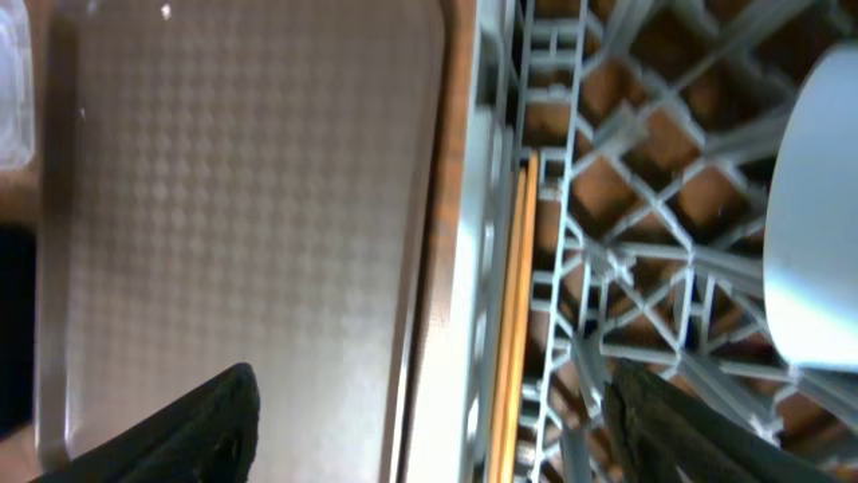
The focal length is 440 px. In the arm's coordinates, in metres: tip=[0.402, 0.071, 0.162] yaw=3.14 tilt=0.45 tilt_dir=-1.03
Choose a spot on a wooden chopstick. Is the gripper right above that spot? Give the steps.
Wooden chopstick: at (520, 309)
Going straight down, the gripper lands at: (471, 324)
Gap right in the image ≈ 0.015 m
Gap up in the image ≈ -0.009 m (as if seen from straight overhead; perspective puts the point's pixel above the landing spot)
Image right, in the arm's axes = (cos(yaw), sin(yaw)) = (cos(3.14), sin(3.14)) = (-1.000, 0.002)
Image up, in the arm's axes = (-sin(yaw), cos(yaw)) = (-0.002, -1.000)
Move = gap right × image right + gap up × image up = 0.015 × (-1.000, 0.002) + (-0.009) × (-0.002, -1.000) = (-0.015, 0.009) m
New position = tip + move = (0.402, 0.071) + (-0.015, 0.009) = (0.387, 0.080) m
Length of the move = √((-0.015)² + 0.009²) = 0.017 m
Lined up (within 0.02 m)? 0.017 < 0.02, so yes
